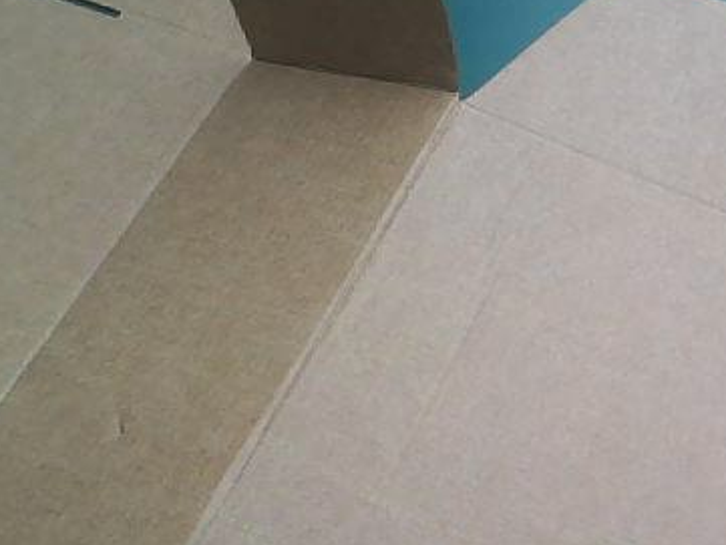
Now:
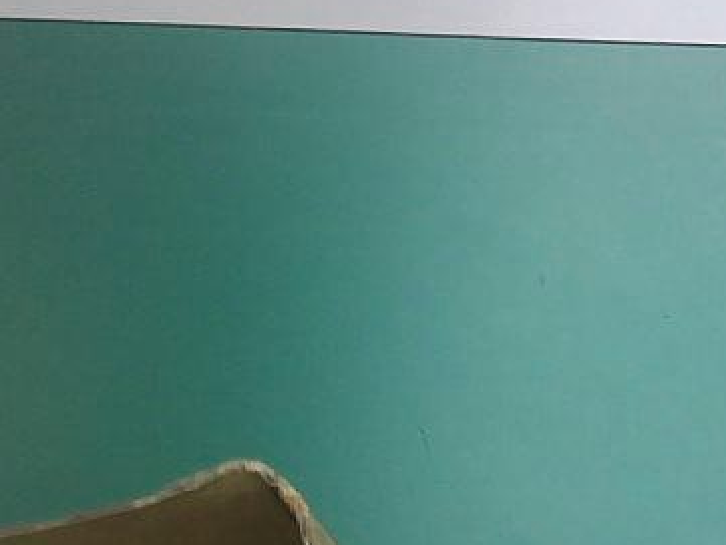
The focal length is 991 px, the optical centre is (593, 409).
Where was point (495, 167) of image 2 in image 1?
out of view
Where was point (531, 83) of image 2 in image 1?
out of view
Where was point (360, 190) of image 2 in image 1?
out of view
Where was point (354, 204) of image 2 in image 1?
out of view
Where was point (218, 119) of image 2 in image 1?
out of view
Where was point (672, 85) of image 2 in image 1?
out of view
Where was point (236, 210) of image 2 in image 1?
out of view
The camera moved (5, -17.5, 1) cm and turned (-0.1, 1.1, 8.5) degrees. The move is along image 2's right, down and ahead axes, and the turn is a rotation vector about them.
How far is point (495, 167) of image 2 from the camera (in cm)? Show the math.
In image 1: out of view, so can't triangulate
Depth by eye ~ 46.0 cm
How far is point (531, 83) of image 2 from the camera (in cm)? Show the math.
In image 1: out of view, so can't triangulate
Depth by eye ~ 47.7 cm
